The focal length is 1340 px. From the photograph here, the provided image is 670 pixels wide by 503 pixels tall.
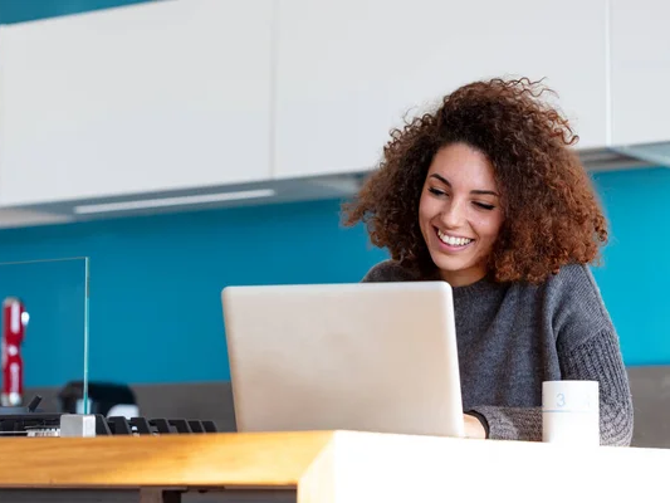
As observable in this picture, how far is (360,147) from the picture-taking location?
3.44 metres

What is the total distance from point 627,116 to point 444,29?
53 cm

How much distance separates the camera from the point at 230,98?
12.1 feet

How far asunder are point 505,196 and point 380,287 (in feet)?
2.61

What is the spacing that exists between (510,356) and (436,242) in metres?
0.24

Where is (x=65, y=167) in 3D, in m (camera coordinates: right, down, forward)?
(-0.79, -0.24, 3.93)

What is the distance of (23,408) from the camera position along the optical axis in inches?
86.7

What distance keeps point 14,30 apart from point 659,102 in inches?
79.6

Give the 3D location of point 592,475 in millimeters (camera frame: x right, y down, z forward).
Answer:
(331, 289, 1724)

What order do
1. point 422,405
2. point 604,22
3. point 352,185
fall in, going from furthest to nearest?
point 352,185 → point 604,22 → point 422,405

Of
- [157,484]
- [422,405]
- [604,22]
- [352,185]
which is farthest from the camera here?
[352,185]

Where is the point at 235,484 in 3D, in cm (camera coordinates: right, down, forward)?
(-10, 23, 134)

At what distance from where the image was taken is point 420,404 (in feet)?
5.32

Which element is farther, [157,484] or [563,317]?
[563,317]

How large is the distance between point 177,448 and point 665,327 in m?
2.31

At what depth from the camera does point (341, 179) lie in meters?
3.62

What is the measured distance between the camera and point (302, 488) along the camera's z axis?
4.18 ft

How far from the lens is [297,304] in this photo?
1638 mm

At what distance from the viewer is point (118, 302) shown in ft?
14.4

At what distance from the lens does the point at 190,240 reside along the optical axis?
430cm

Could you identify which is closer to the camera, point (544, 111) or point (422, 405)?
point (422, 405)

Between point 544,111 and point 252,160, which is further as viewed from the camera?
point 252,160

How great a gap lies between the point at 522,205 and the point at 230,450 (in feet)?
3.70
